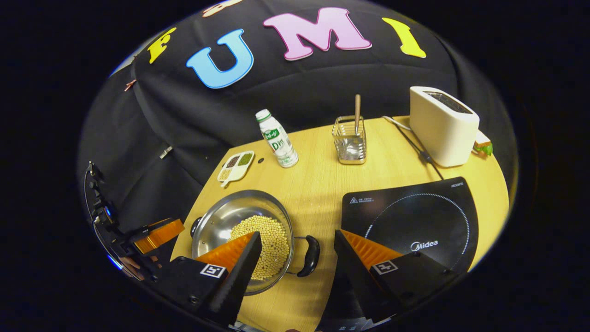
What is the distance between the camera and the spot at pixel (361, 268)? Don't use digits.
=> seventy-one millimetres
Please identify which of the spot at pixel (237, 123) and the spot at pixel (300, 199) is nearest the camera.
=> the spot at pixel (300, 199)
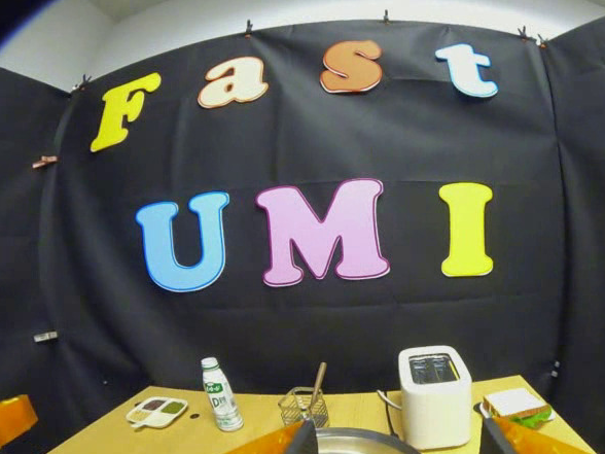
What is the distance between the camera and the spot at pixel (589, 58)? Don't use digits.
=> seven hundred one millimetres
